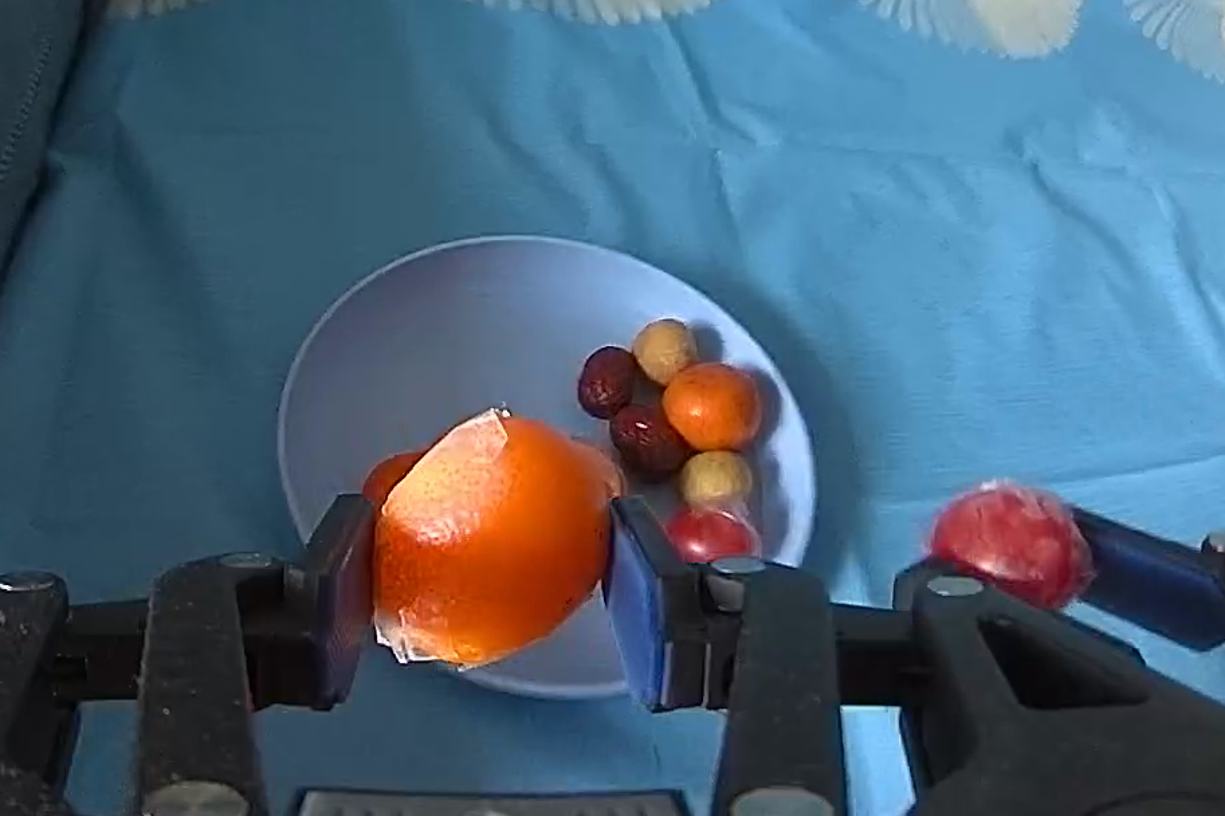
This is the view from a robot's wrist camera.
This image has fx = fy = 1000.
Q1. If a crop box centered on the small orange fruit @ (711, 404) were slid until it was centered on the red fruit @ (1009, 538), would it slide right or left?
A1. right

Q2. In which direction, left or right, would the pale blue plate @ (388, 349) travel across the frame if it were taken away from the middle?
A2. left

